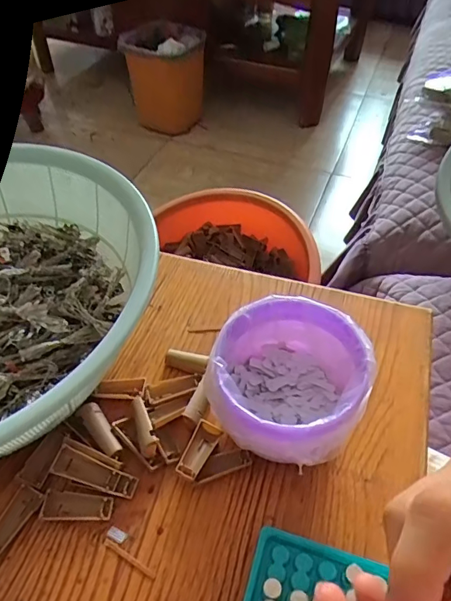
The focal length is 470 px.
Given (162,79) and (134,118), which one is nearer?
(162,79)

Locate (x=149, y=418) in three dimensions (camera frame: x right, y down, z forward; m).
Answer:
(-0.061, 0.095, 0.379)

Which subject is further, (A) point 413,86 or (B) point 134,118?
(B) point 134,118

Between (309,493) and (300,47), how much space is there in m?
1.537

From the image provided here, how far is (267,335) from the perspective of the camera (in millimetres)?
384

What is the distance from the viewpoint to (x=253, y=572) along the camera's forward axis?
0.309 metres

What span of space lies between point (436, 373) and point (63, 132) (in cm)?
151.3

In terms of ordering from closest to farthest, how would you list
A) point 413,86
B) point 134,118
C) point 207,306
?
point 207,306
point 413,86
point 134,118

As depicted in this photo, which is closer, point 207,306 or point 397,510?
point 397,510

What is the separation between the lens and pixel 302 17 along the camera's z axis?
1549 mm

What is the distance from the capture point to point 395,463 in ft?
1.209

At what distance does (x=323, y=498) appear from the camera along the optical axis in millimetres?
354

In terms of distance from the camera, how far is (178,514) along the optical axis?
0.346 metres

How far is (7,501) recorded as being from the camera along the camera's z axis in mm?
352

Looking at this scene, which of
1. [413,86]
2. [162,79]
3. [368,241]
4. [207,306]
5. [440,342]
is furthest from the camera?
[162,79]

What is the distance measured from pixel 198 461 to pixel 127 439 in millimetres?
59

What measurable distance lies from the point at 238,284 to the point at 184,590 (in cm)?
27.6

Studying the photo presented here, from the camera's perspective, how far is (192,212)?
89.8 cm

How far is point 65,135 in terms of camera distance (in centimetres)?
160.7

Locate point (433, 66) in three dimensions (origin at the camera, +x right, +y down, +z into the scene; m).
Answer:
(0.446, -0.503, 1.008)

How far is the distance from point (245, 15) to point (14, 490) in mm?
1878

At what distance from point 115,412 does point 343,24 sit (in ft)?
5.556

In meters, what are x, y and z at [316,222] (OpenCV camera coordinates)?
(0.295, -0.253, 1.514)
